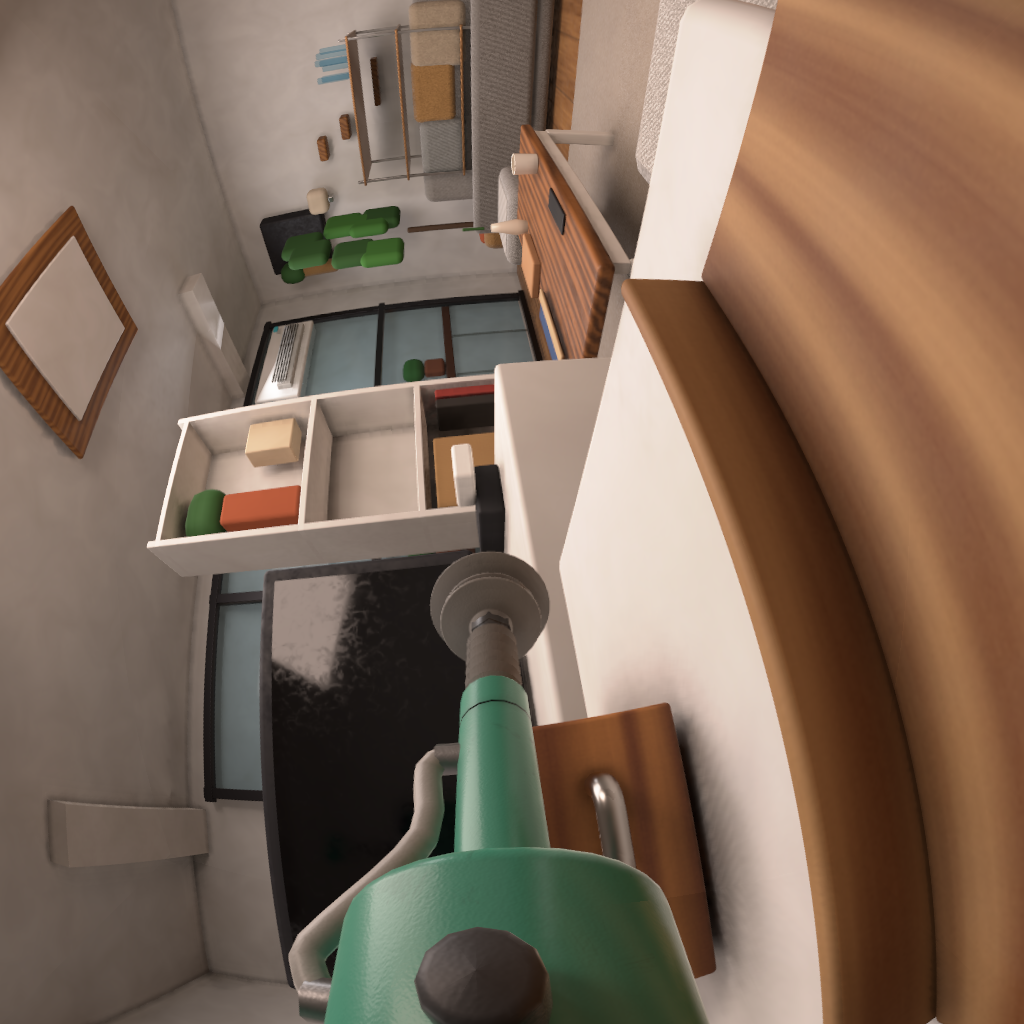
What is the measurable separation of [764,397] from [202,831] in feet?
11.994

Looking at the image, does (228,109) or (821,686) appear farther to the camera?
(228,109)

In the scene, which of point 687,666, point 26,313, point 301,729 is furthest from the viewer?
point 26,313

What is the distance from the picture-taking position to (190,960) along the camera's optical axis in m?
1.766

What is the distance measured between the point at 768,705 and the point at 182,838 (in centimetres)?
339.7

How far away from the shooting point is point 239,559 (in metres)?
1.864

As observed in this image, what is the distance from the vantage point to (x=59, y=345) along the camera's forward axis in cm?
171.2

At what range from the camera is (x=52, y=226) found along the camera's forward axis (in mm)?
1512

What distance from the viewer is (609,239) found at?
50.22 inches

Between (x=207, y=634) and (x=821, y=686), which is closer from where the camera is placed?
(x=821, y=686)

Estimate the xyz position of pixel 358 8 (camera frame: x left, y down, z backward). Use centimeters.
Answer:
(122.2, -400.9, -245.3)

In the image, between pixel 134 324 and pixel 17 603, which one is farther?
pixel 134 324

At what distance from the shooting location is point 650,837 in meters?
0.210

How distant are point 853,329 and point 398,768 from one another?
1202 millimetres

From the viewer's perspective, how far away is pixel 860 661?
100mm

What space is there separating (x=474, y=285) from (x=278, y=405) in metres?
3.619

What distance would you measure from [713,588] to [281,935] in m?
1.326

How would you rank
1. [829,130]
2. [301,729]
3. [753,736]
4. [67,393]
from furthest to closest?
1. [67,393]
2. [301,729]
3. [753,736]
4. [829,130]

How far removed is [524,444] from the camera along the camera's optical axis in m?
1.029

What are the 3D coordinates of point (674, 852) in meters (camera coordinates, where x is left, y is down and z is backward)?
(-0.082, 0.171, -0.205)

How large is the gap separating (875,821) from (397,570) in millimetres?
1289

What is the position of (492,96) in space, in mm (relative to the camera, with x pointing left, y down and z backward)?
(125, -2657, -2468)

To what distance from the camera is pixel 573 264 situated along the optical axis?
1390 millimetres
